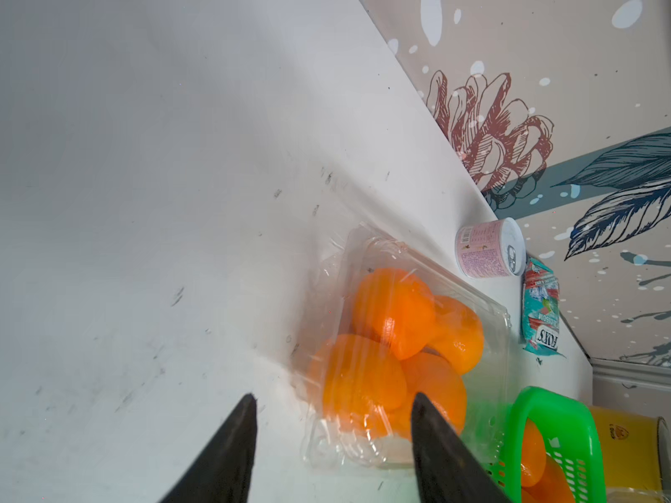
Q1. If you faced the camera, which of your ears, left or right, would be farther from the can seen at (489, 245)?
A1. right

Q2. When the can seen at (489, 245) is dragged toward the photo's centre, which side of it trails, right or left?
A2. right

